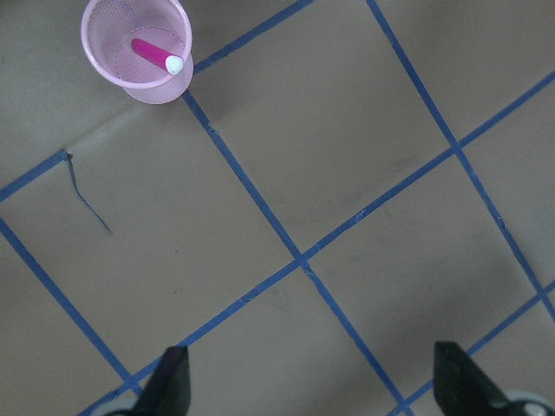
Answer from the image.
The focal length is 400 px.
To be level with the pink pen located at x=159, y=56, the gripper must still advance 200 mm.
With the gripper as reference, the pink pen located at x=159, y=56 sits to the left.
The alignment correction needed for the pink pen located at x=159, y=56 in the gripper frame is 114 mm left and 165 mm up.
